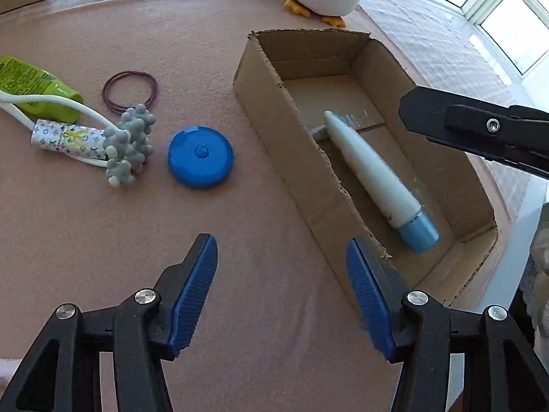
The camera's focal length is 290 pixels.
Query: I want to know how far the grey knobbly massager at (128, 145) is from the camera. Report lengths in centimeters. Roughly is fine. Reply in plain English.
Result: The range from the camera to the grey knobbly massager at (128, 145) is 15 cm.
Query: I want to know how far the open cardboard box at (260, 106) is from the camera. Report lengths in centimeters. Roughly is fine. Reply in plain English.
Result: The range from the camera to the open cardboard box at (260, 106) is 23 cm.
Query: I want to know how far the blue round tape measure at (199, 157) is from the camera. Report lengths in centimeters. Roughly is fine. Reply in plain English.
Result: The range from the camera to the blue round tape measure at (199, 157) is 20 cm.
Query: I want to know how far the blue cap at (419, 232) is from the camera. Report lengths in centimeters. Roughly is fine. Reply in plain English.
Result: The range from the camera to the blue cap at (419, 232) is 20 cm.
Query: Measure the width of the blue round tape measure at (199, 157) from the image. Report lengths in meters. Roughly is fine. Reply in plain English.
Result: The physical width of the blue round tape measure at (199, 157) comes out to 0.05 m.
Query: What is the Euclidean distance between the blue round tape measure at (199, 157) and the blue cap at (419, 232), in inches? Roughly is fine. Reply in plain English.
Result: The direct distance between the blue round tape measure at (199, 157) and the blue cap at (419, 232) works out to 7 in.
